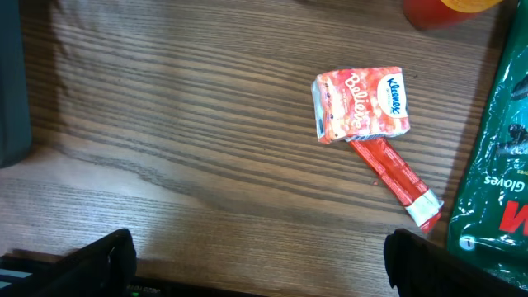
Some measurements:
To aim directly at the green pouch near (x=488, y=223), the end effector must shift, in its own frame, down.
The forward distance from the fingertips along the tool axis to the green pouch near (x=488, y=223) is 12.0cm.
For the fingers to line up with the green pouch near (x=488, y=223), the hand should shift 20.8cm to the right.
